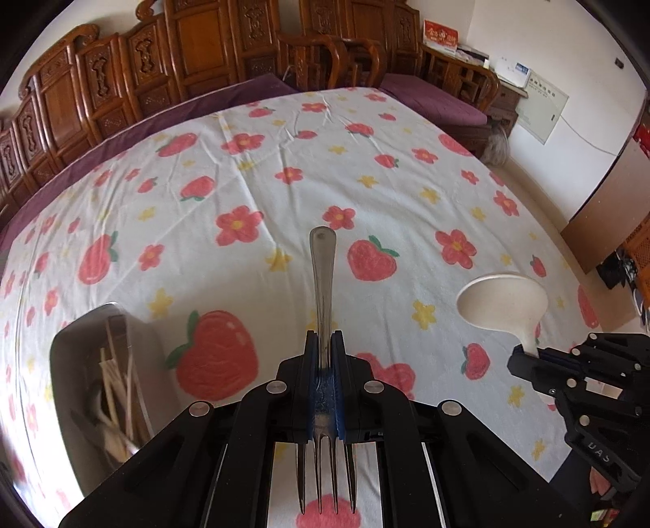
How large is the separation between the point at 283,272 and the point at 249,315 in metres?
0.05

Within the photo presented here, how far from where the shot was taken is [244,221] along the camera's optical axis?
25.7 cm

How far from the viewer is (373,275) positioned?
0.23 metres

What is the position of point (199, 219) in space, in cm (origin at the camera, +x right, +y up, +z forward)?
(-14.4, 6.5, 25.6)

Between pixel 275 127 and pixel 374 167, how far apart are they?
0.624ft

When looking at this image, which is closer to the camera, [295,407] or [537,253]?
[295,407]

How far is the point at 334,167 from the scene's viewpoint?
0.31 metres

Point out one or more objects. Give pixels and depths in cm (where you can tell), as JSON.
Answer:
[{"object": "metal utensil container", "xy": [69, 366]}, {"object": "steel fork", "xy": [323, 276]}, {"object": "white tablecloth", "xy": [284, 163], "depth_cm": 31.0}]

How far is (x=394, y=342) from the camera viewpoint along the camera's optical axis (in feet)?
0.66

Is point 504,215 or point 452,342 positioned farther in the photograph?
point 504,215

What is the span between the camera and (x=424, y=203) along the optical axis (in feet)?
0.94

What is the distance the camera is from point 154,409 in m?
0.12

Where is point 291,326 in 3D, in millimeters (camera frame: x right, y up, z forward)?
(-28, -41, 204)

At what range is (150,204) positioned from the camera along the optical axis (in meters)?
0.27

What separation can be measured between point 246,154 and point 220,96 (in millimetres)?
699

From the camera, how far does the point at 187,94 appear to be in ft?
2.37

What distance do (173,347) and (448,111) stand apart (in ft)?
3.41

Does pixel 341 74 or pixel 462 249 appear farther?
pixel 341 74
